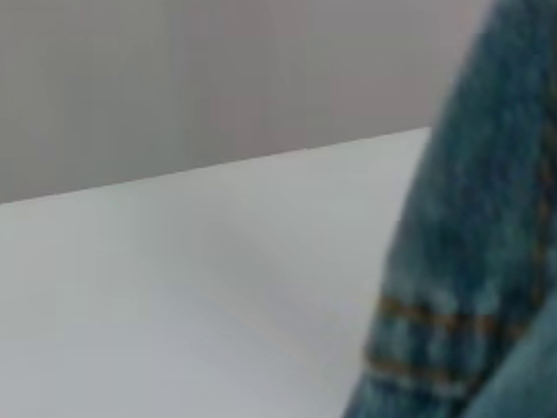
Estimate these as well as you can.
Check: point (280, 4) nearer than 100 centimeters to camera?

yes

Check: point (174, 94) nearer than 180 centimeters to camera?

yes

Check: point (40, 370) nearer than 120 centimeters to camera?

yes

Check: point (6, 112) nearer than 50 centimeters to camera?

no

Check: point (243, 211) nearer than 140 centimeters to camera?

yes

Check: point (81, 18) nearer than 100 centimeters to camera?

yes

